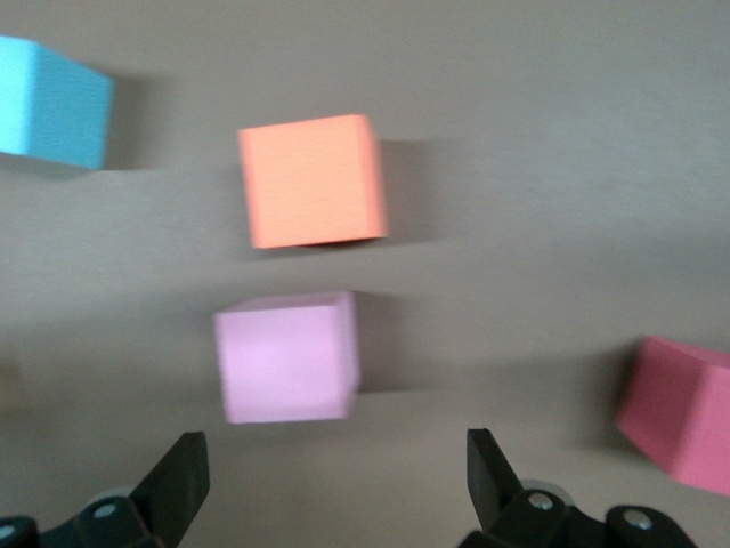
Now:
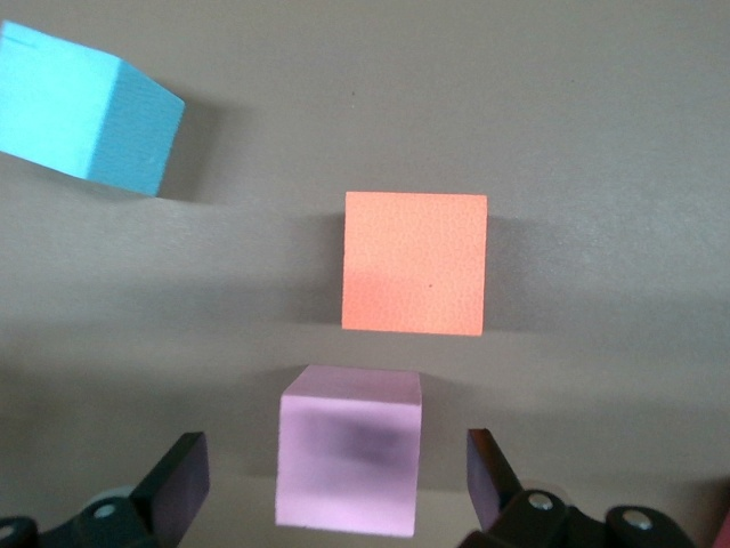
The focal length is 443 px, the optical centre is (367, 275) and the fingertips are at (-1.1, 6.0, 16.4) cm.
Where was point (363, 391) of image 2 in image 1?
[292, 304]
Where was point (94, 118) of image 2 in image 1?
[22, 99]
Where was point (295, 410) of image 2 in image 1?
[229, 324]
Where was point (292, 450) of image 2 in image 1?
[233, 359]
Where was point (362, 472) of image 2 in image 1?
[296, 369]
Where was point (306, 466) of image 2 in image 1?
[248, 371]
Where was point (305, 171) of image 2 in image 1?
[226, 126]
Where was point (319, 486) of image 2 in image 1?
[263, 387]
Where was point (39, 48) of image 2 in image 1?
out of view
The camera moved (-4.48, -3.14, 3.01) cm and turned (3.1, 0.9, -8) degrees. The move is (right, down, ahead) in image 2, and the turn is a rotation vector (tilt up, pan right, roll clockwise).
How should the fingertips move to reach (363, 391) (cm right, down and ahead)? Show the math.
Match in image 1: (292, 304)
Lens distortion: small
With the camera's turn undone = (292, 304) rotated by (-3.1, -0.9, 8) degrees = (279, 317)
Shift in x = 279 − 363 = -84 px
Pixels from centre = 279 − 367 = -88 px
Depth = (focal length × move right − pixels from centre × move ahead) / shift = (443 × (-4.48) − (-88) × 3.01) / (-84) = (-1984.64 − (-264.88)) / (-84) = -1719.76 / (-84) = 20.5 cm
Right of the camera = (x − centre x) × depth / focal length = (363 − 367) × 20.5 / 443 = -0.2 cm
Down from the camera = (y − centre y) × depth / focal length = (391 − 275) × 20.5 / 443 = 5.4 cm
From the fingertips = (right, down, depth) − fingertips = (-0.2, 5.4, 20.5) − (-1.1, 6.0, 16.4) = (0.9, -0.6, 4.1) cm
Between the fingers? no
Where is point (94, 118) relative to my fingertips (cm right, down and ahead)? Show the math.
Match in image 1: (22, 99)
Lens distortion: small
With the camera's turn undone = (22, 99) rotated by (-3.1, -0.9, 8) degrees = (45, 78)
Shift in x = 45 − 94 = -49 px
Pixels from centre = 45 − 367 = -322 px
Depth = (focal length × move right − pixels from centre × move ahead) / shift = (443 × (-4.48) − (-322) × 3.01) / (-49) = (-1984.64 − (-969.22)) / (-49) = -1015.42 / (-49) = 20.7 cm
Right of the camera ≈ -13.0 cm
Down from the camera ≈ -7.4 cm
From the fingertips = (right, down, depth) − fingertips = (-13.0, -7.4, 20.7) − (-1.1, 6.0, 16.4) = (-11.9, -13.4, 4.3) cm
Between the fingers? no
